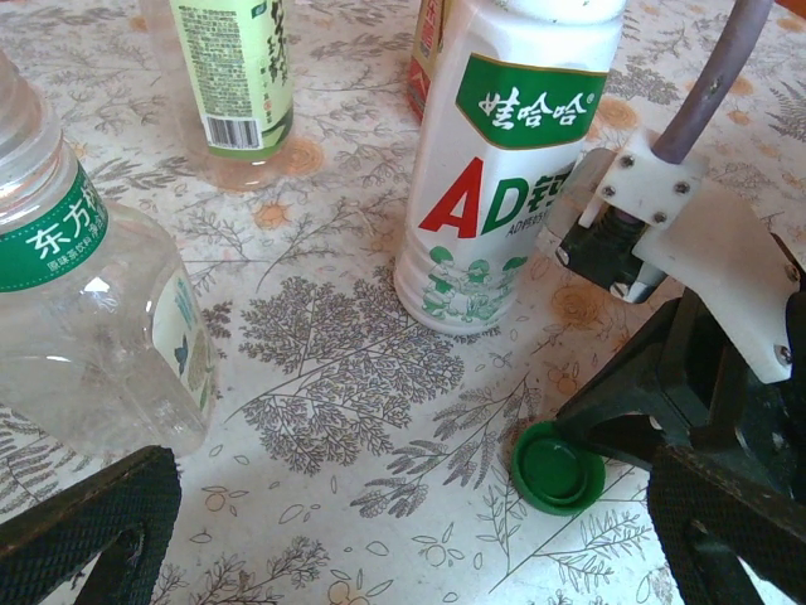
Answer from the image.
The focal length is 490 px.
In the image, is the white bottle at pixel <524, 63> up or down from the cap at pixel <558, 478>? Return JSON.

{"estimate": "up"}

I'm curious, is the cap at pixel <558, 478> narrower than 2.9 centimeters? Return JSON.

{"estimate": false}

Depth relative to the camera, the cap at pixel <558, 478> vs the white bottle at pixel <524, 63>: closer or farther? Return JSON.

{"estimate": "farther"}

Which way must the white bottle at pixel <524, 63> move to be centred horizontally in the photo, right or left? Return JSON.

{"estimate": "left"}

